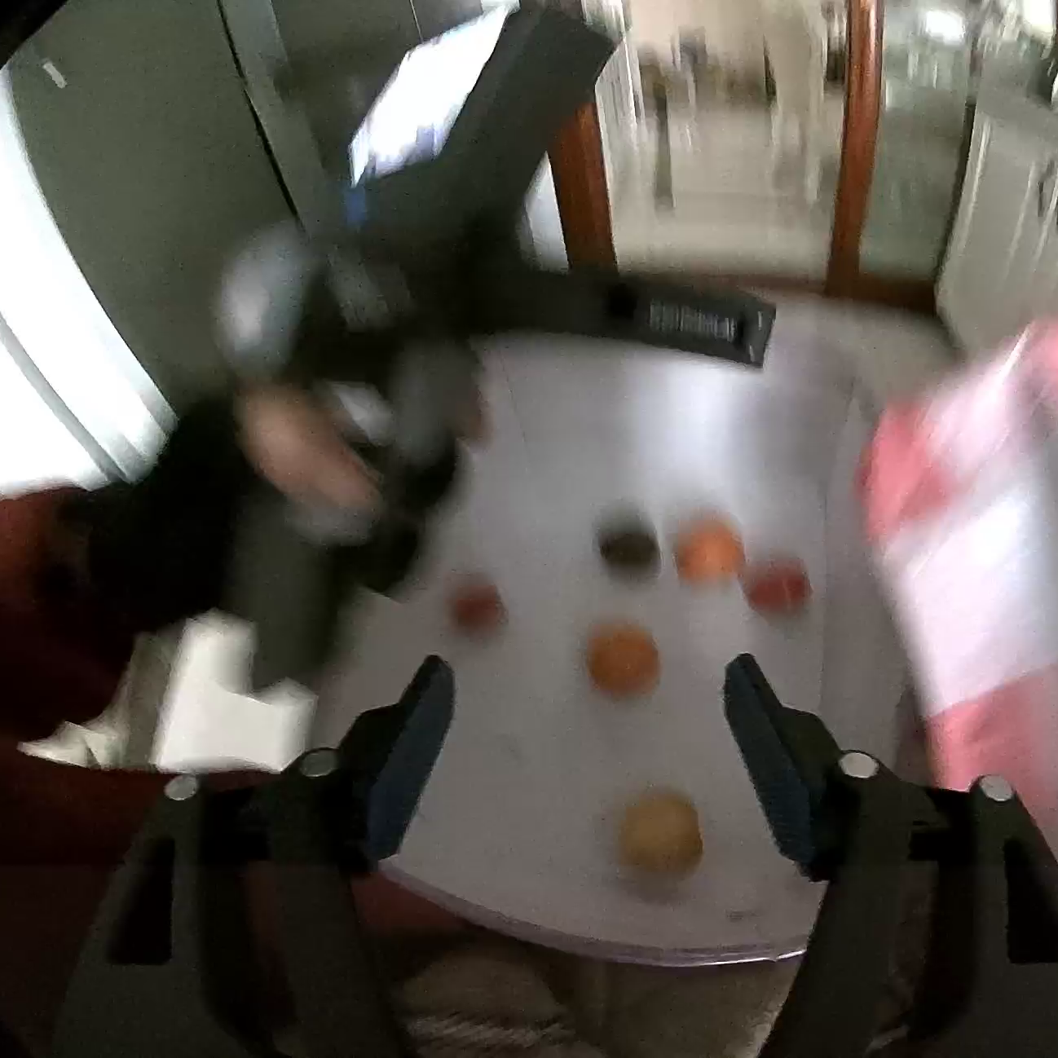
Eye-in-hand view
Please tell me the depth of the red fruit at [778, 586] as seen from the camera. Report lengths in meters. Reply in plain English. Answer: Measured from the camera, the red fruit at [778, 586] is 0.316 meters away.
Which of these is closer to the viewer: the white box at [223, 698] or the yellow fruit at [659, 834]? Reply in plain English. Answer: Looking at the white box at [223, 698] and the yellow fruit at [659, 834], the camera sits closer to the yellow fruit.
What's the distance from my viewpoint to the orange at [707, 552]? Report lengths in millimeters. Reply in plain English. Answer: The distance between the lens and the orange at [707, 552] is 340 millimeters.
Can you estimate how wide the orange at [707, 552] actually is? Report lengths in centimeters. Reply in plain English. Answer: The real width of the orange at [707, 552] is roughly 4.9 centimeters.
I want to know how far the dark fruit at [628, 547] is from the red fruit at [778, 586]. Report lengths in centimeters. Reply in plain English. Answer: The actual distance between the dark fruit at [628, 547] and the red fruit at [778, 586] is close to 10.7 centimeters.
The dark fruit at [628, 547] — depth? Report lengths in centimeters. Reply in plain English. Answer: The z-distance from the camera to the dark fruit at [628, 547] is 35.4 centimeters.
